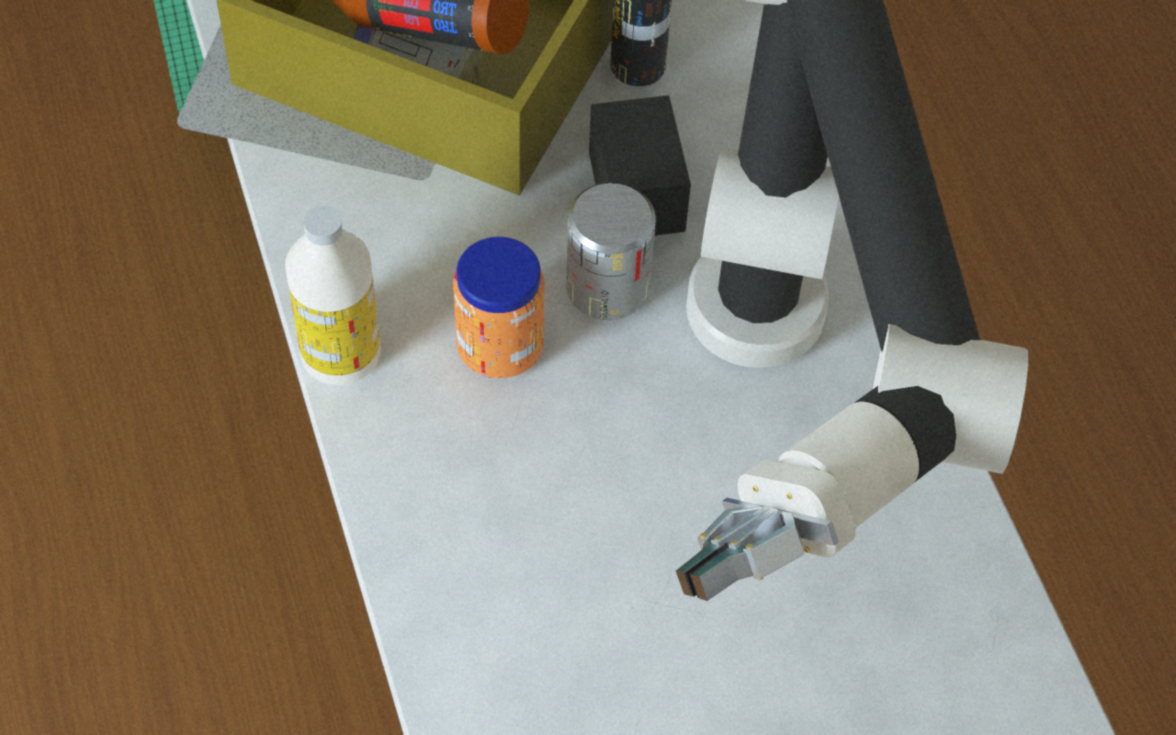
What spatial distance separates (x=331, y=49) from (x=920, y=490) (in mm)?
643

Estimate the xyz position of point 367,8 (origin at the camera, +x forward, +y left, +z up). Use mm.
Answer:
(1876, 196, 320)

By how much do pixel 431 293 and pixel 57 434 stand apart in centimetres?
96.7

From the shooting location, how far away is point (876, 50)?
1571mm

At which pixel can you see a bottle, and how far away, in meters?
[333,299], 1.697 meters

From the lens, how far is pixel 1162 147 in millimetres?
2941

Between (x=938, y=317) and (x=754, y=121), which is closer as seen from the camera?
(x=938, y=317)

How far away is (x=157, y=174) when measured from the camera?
2.873 meters

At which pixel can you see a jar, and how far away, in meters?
(499, 307), 1.720 meters

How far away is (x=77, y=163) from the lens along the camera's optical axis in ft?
9.443

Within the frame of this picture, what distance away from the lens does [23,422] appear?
2662 millimetres

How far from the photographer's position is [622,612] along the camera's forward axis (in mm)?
1702

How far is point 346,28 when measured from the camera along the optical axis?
6.608ft

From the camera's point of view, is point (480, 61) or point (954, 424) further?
point (480, 61)

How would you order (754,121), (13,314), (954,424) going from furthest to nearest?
(13,314)
(754,121)
(954,424)

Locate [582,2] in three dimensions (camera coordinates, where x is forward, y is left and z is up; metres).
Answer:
(1.885, 0.005, 0.327)

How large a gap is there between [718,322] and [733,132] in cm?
23.9

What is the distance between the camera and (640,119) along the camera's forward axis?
6.155 feet

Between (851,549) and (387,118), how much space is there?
0.576 meters
